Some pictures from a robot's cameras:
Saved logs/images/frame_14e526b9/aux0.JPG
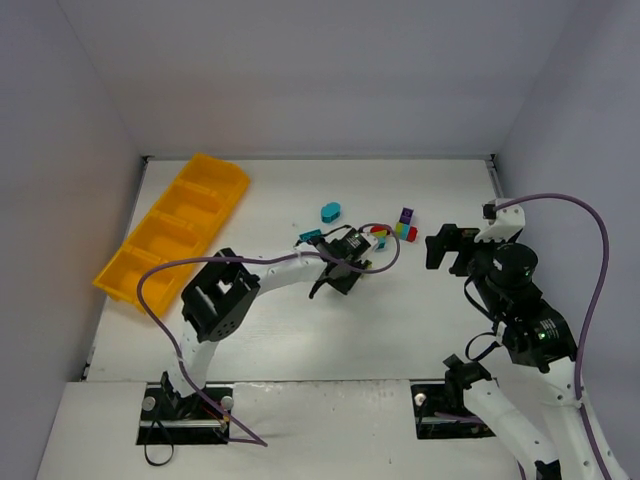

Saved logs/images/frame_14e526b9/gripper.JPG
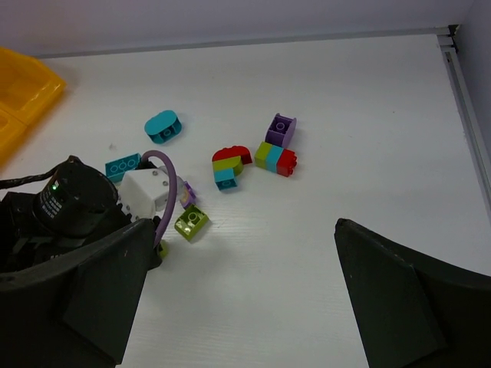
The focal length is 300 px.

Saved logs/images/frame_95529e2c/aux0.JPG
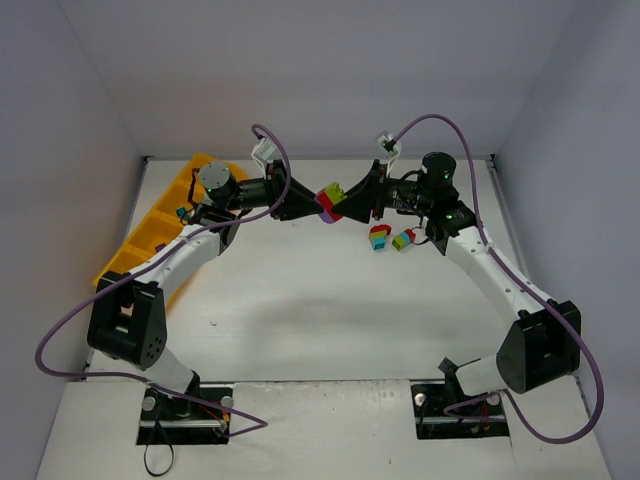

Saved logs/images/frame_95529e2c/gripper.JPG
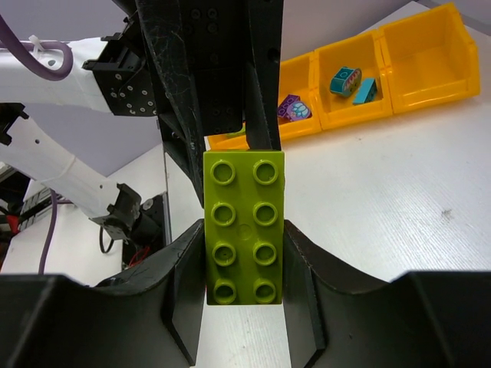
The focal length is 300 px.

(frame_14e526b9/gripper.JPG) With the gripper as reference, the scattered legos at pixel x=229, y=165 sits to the left.
